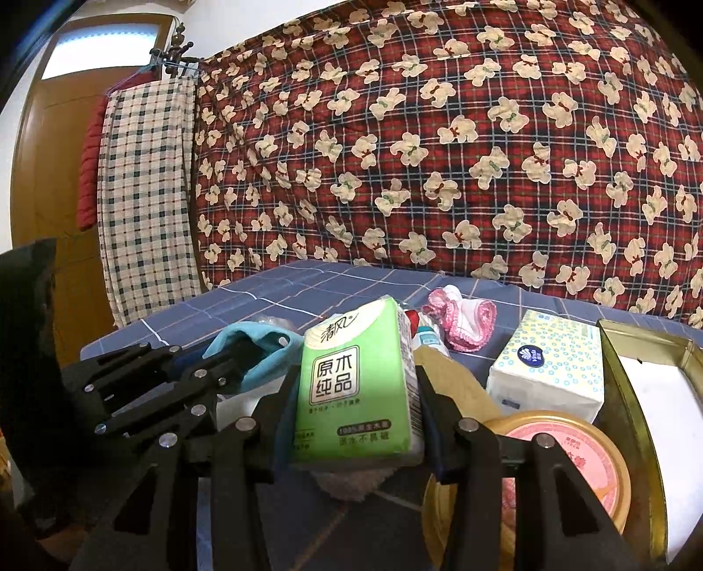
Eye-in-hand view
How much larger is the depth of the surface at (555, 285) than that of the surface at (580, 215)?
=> It's 0.08 metres farther away.
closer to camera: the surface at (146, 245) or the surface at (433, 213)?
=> The surface at (433, 213) is nearer.
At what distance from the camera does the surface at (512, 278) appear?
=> Somewhere near 0.46 metres.
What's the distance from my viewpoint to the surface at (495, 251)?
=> About 0.46 metres from the camera.
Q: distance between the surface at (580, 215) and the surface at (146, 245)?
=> Roughly 1.22 metres.
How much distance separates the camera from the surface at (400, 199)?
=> About 0.50 metres.
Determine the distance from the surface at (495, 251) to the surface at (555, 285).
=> Around 0.14 metres.
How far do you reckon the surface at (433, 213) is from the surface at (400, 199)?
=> Looks like 0.07 metres.
